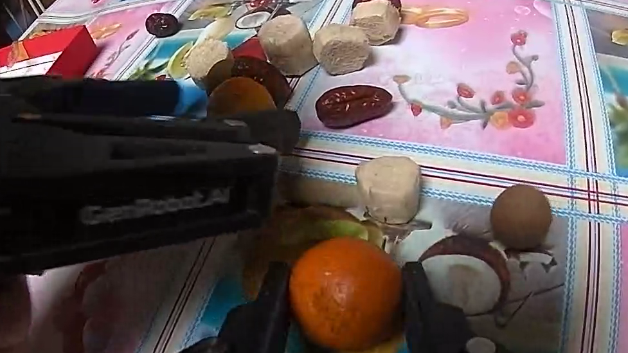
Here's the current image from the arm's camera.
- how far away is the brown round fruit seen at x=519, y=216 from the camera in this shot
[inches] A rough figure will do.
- 5 inches
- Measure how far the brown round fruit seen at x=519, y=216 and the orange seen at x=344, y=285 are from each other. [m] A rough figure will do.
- 0.06 metres
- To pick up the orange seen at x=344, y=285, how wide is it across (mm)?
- 32 millimetres
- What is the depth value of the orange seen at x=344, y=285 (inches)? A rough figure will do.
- 4 inches
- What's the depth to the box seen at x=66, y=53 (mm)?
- 242 millimetres
